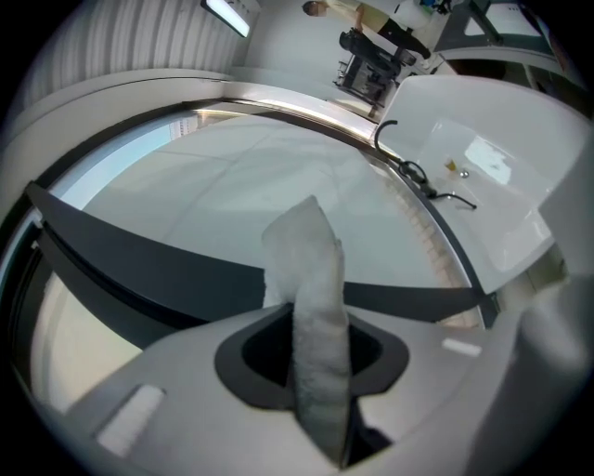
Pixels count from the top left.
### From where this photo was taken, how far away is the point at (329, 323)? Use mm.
75mm, roughly.

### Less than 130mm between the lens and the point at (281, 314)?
Yes

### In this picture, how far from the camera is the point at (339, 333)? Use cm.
The camera is 7.3cm from the point at (339, 333).

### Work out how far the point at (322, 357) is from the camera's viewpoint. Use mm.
Somewhere near 75mm.

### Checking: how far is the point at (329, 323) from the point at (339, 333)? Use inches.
That's roughly 0.3in.

